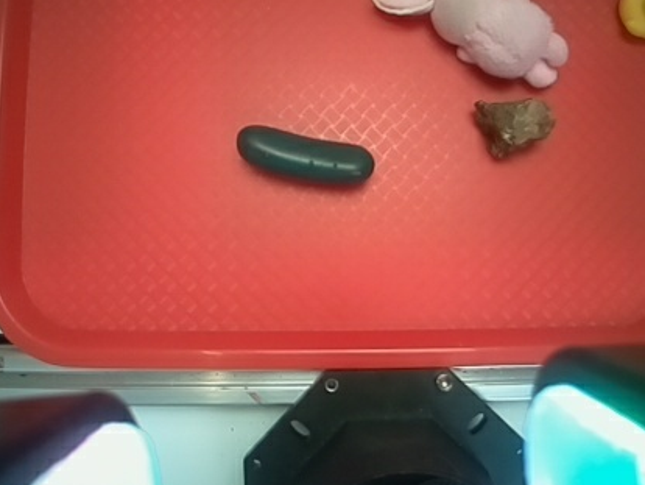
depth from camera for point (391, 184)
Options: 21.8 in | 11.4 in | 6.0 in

11.4 in

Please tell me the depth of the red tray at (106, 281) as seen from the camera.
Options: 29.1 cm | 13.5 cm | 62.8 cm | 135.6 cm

29.1 cm

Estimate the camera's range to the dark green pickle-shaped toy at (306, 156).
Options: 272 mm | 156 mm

272 mm

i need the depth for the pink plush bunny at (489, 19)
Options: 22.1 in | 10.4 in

10.4 in

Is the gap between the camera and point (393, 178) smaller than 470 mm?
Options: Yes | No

Yes

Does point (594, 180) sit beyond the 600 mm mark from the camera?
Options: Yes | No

No

